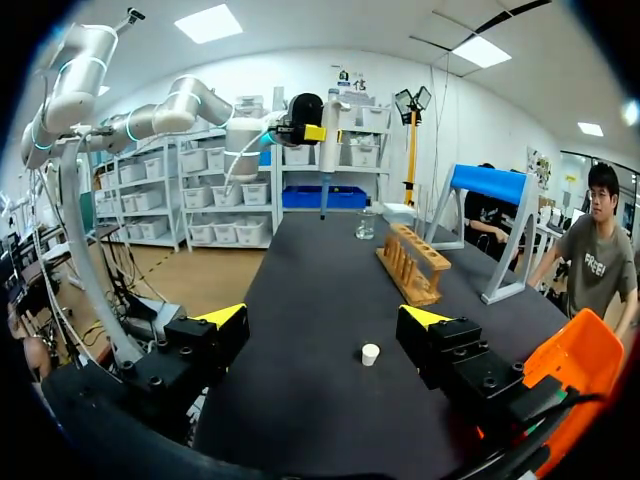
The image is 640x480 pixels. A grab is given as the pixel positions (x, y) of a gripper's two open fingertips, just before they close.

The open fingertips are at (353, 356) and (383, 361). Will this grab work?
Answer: Yes

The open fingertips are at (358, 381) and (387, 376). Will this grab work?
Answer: No

